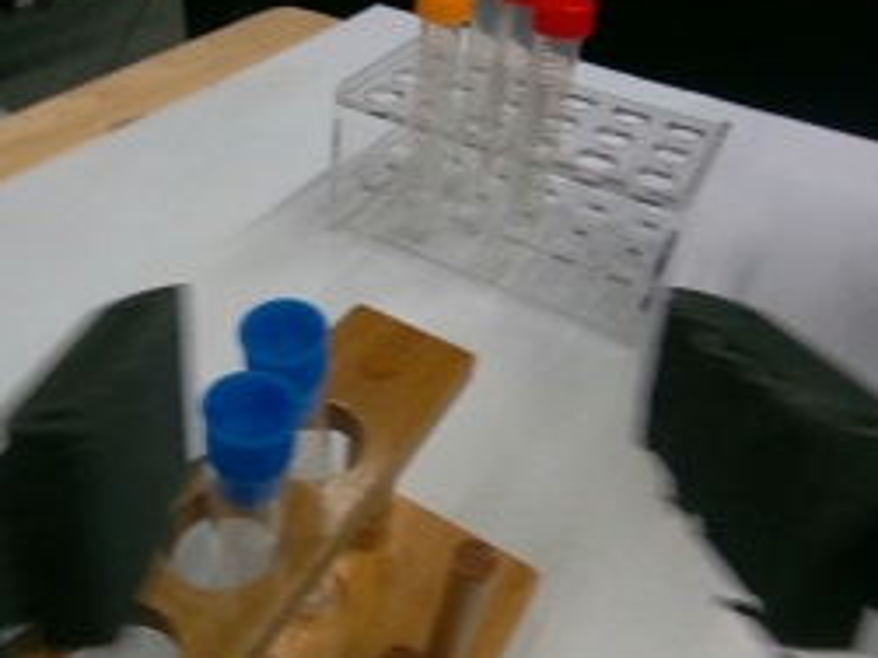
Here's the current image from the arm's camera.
- width of the blue cap at 253,404 in scene (inches): 0.5
- length (the blue cap at 253,404) (inches): 0.8
